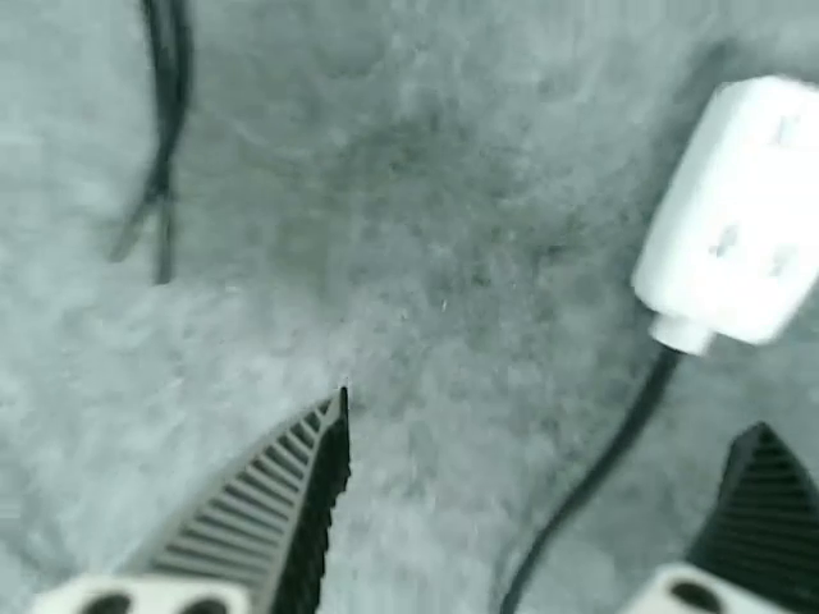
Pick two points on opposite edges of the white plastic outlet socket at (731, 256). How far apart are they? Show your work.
Physical size ≈ 5.8 cm
Edges: (696, 354), (796, 81)
Size in the image = √((796 − 696)² + (354 − 81)²) = 291 px
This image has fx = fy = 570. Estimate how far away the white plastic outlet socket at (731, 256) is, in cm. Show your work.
Distance = focal length × physical size / size in the image = 570 × 5.8 / 291 = 11.4 cm
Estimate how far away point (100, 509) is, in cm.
18.1
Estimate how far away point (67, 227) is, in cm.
15.7
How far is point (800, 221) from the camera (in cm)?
11.5
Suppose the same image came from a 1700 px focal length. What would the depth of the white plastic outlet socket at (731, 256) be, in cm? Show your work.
Distance = focal length × physical size / size in the image = 1700 × 5.8 / 291 = 33.9 cm
